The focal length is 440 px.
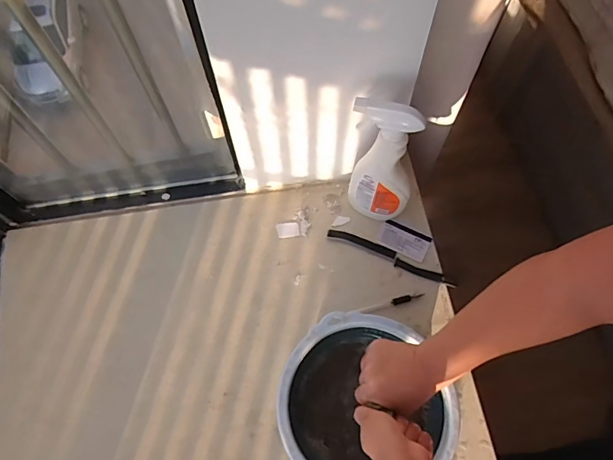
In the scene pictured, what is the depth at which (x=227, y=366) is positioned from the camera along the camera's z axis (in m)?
0.694

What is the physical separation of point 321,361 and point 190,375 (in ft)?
0.689

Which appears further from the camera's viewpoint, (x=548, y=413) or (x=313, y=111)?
(x=548, y=413)

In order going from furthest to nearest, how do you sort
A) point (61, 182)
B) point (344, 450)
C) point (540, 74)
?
point (540, 74)
point (61, 182)
point (344, 450)

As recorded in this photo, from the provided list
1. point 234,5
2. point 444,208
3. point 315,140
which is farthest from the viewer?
point 444,208

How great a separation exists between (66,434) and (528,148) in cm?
132.3

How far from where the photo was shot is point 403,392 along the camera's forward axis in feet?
1.687

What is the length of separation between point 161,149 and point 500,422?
102.7cm

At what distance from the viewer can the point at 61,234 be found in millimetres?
779

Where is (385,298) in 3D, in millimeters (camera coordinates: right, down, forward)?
(128, 113, 735)

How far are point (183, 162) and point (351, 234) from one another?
13.57 inches

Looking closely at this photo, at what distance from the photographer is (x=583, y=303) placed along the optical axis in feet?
1.168

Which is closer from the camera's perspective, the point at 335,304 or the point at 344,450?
the point at 344,450

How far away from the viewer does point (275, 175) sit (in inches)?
30.38

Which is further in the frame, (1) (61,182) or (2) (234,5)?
(1) (61,182)

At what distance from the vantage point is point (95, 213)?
796 mm

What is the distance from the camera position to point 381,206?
74.2 centimetres

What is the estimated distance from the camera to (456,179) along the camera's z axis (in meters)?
1.430

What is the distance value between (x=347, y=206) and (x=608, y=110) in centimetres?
68.2

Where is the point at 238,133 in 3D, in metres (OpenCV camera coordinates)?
(-0.102, -0.144, 0.662)

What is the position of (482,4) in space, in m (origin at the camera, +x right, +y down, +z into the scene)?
(0.256, -0.327, 0.657)

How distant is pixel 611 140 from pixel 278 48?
848 millimetres

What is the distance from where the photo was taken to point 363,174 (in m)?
0.690
